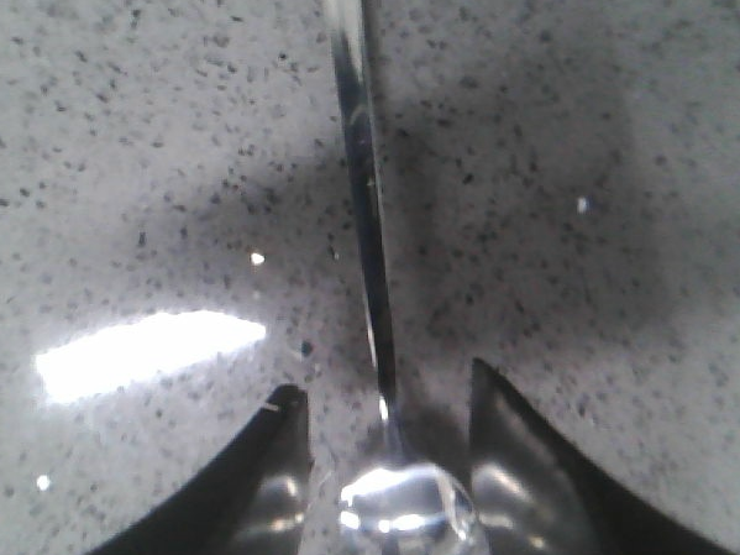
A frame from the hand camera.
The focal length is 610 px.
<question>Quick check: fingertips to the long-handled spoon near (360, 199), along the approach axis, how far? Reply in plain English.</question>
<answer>The approach depth from the fingertips to the long-handled spoon near (360, 199) is about 0.037 meters.</answer>
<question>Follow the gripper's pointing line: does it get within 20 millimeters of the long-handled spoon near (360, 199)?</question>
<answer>no</answer>
